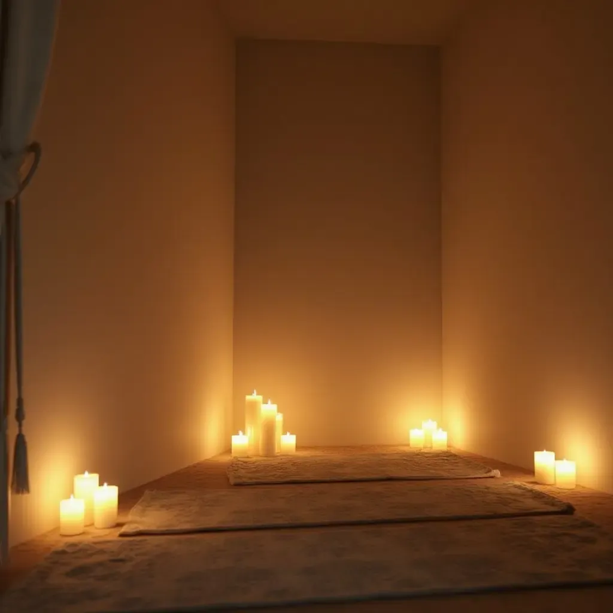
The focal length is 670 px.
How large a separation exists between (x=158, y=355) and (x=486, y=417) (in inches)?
69.9

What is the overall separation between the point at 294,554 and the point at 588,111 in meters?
2.14

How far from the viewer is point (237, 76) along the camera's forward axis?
4207mm

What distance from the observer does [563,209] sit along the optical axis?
2971 millimetres

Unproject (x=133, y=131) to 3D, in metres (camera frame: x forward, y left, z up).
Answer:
(2.90, 0.75, 0.76)

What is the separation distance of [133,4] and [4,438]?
2.01 m

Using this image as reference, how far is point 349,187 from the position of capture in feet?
13.8

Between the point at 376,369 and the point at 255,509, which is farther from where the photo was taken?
the point at 376,369

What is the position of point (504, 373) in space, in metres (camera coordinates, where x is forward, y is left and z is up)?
(3.47, -1.03, -0.35)

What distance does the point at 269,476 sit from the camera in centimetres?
302

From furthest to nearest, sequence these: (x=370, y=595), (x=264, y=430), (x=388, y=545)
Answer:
(x=264, y=430)
(x=388, y=545)
(x=370, y=595)

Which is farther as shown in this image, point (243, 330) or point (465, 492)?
point (243, 330)

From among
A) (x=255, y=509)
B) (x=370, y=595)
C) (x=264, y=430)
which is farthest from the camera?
(x=264, y=430)

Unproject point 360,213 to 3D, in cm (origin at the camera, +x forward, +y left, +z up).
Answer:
(420, -34, 58)

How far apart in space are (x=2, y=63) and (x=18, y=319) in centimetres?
71

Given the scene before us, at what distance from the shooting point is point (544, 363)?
3107 mm

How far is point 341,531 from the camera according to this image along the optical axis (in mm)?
2152

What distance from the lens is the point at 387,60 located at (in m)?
4.30

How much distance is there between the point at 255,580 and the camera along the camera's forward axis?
1722 millimetres

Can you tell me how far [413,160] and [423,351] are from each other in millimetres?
1219

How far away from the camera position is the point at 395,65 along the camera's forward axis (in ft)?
14.1

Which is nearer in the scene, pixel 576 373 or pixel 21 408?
pixel 21 408

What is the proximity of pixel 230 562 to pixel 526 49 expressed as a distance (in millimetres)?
2769
